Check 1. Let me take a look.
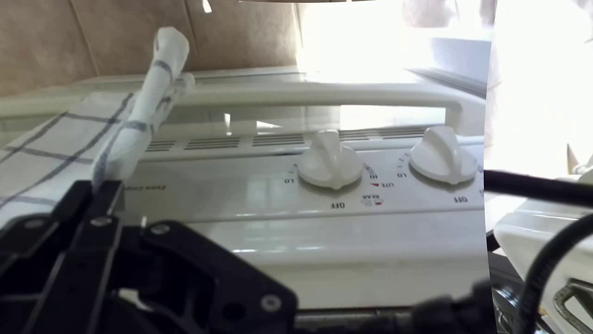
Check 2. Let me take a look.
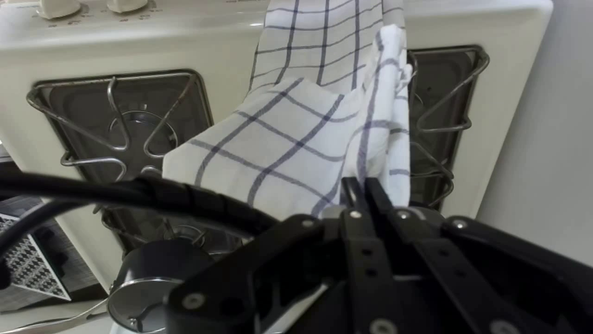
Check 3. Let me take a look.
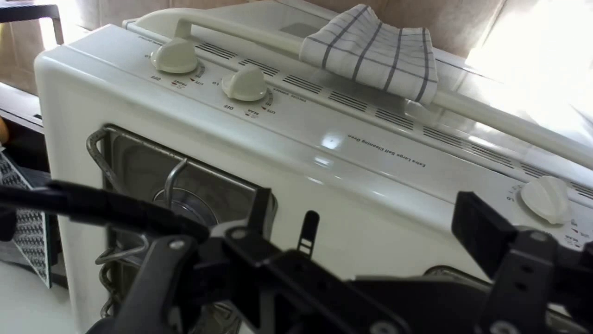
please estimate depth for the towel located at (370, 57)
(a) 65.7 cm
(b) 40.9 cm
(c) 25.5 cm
(b)
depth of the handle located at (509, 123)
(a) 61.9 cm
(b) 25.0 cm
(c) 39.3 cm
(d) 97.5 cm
(c)
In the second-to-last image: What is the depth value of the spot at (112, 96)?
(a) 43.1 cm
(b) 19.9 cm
(a)
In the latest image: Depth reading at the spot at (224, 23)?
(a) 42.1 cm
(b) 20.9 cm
(a)
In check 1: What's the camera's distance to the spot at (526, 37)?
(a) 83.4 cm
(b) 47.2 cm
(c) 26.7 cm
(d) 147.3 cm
(a)
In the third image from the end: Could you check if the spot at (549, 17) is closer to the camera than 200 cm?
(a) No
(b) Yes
(b)
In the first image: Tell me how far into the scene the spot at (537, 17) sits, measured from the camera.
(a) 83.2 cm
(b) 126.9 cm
(a)
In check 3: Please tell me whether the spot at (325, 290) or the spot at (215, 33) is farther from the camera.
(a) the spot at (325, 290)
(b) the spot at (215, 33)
(b)
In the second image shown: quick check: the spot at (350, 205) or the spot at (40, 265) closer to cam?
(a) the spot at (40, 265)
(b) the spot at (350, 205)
(b)
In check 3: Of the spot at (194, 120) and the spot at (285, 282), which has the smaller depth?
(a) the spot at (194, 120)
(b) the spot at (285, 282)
(b)
